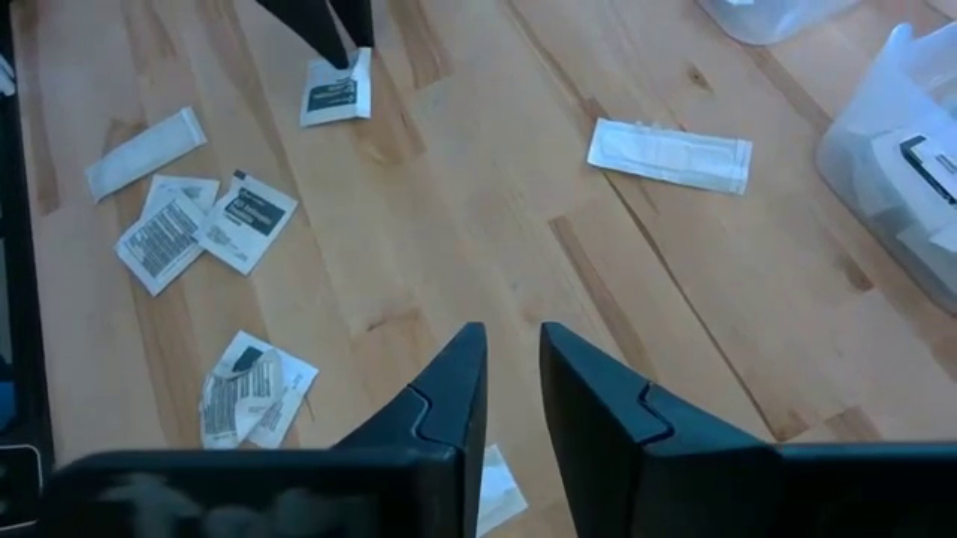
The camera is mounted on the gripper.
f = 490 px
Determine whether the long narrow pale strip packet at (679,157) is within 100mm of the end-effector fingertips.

No

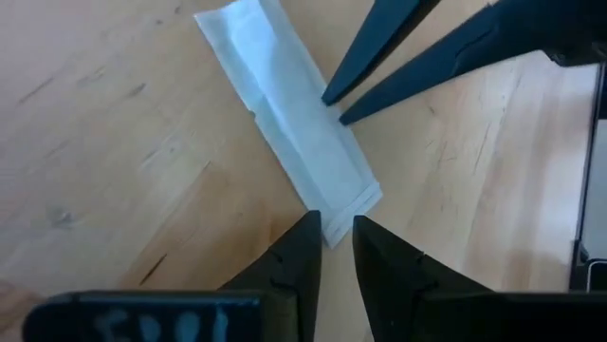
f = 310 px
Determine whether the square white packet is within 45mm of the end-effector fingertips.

No

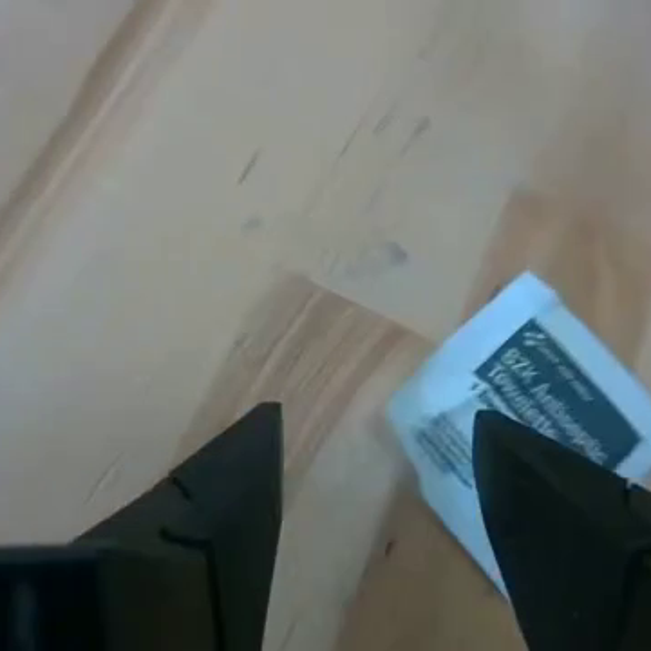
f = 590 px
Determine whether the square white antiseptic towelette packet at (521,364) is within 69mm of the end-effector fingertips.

Yes

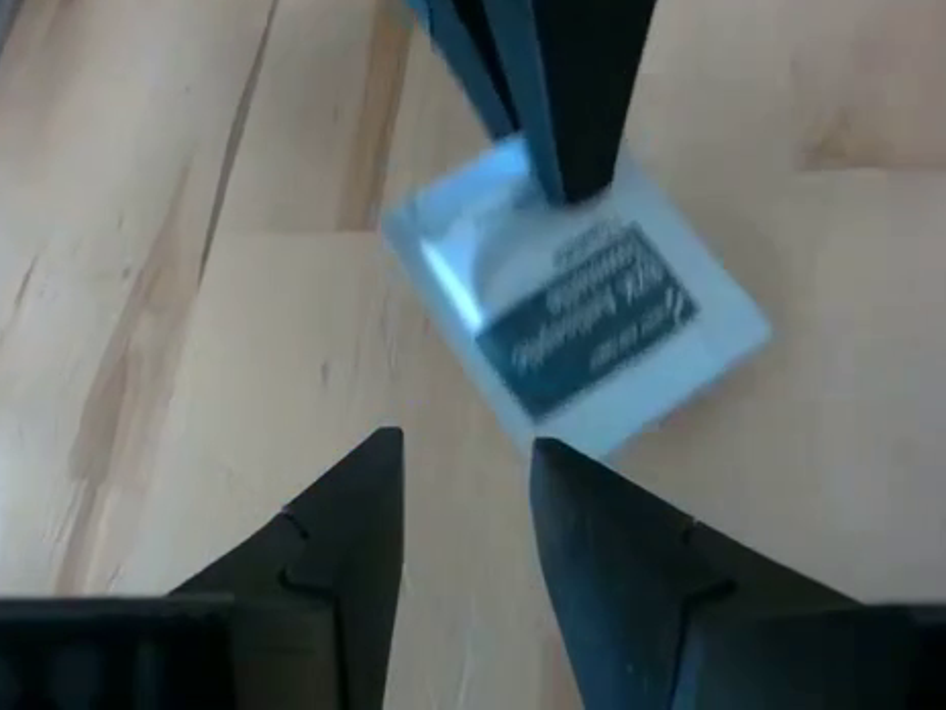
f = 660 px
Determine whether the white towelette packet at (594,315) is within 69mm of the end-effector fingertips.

Yes

